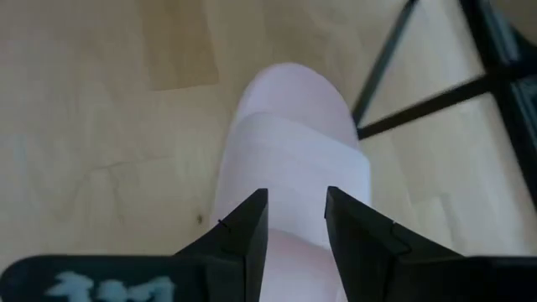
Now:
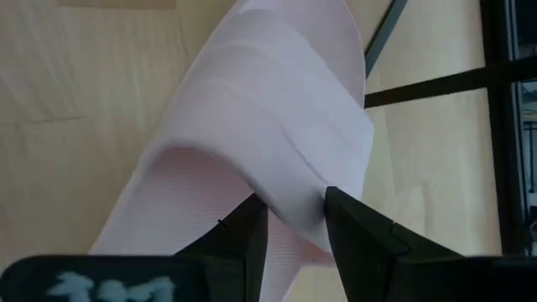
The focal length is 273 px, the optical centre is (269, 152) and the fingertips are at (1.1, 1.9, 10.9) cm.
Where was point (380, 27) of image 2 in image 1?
[376, 65]
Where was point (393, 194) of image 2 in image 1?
[410, 206]
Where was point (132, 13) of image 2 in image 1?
[197, 88]
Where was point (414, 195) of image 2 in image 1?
[434, 206]
